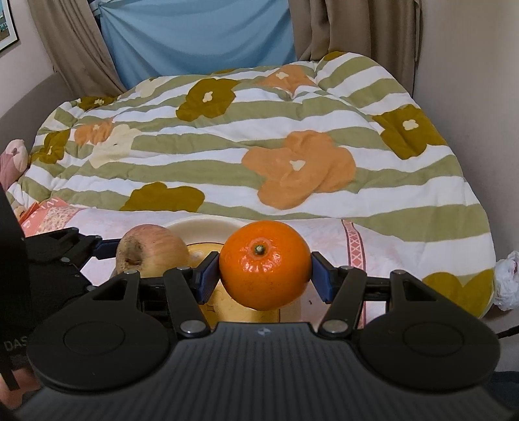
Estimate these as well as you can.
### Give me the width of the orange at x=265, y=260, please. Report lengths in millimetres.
approx. 49 millimetres

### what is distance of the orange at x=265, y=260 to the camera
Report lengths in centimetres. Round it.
approx. 12 centimetres

